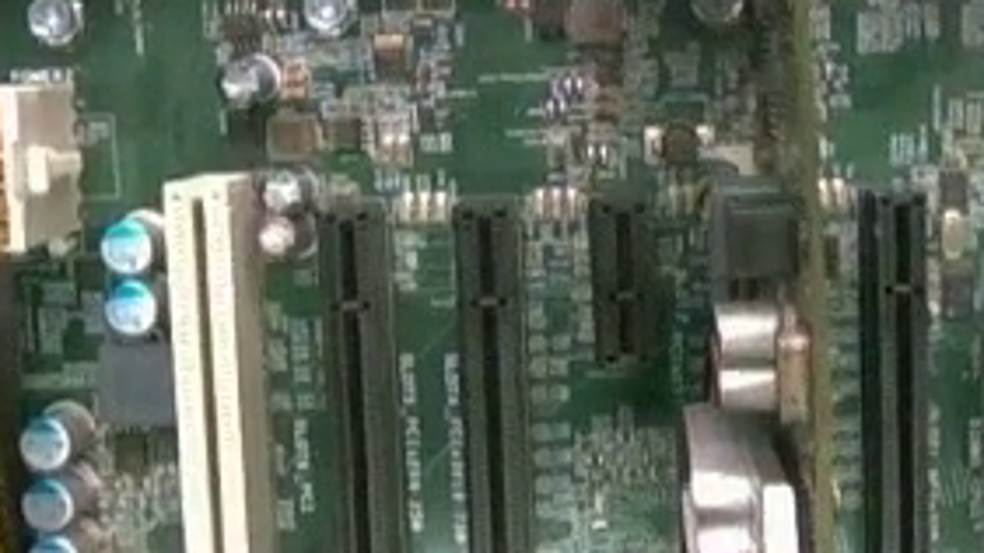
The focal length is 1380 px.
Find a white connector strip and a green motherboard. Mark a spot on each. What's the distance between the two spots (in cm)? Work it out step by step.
White connector strip: pixel (211, 204), depth ≈ 19.8 cm
Green motherboard: pixel (516, 117), depth ≈ 21.1 cm
Difference in the image plane ≈ 4.4 cm
Depth difference = 21.1 - 19.8 = 1.3 cm
Distance = sqrt(difference in the image plane^2 + depth difference^2) = sqrt(4.4^2 + 1.3^2) = 4.6 cm
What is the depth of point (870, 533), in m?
0.213
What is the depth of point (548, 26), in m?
0.210
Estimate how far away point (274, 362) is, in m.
0.213
